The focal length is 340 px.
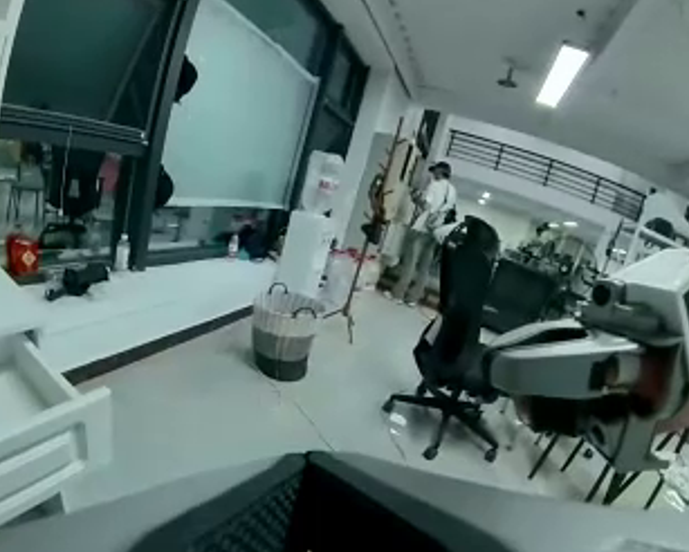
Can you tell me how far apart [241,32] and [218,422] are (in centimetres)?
222.6

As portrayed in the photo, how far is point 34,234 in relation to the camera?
1140 mm

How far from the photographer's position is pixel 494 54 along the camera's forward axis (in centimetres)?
285.5

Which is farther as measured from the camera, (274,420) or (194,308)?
(194,308)

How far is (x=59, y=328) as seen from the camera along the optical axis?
1006 mm

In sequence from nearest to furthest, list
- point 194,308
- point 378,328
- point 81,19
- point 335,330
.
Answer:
point 81,19 → point 194,308 → point 335,330 → point 378,328

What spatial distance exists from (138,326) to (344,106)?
3.039 metres

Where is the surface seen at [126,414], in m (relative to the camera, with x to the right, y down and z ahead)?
(-0.884, 0.572, 1.148)

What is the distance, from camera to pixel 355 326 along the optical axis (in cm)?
286.1

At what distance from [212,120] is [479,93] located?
3.437 meters

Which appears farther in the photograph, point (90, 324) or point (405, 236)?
point (405, 236)

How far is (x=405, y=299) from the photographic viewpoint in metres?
4.009

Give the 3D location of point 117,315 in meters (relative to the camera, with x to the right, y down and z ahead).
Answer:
(-0.991, 0.169, 1.276)

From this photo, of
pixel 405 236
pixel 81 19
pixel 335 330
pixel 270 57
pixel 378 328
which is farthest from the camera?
pixel 405 236

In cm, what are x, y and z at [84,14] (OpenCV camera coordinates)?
(-101.8, -110.9, 94.5)

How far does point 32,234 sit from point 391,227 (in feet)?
11.292

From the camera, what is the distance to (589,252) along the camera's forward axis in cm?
434.4

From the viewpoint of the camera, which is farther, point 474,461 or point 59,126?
point 474,461

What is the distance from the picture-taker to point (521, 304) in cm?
265.3

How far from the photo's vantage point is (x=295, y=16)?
2200 millimetres

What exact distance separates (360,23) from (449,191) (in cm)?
191.2

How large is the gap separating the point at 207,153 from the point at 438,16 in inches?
91.65

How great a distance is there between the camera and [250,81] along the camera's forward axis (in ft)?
6.707
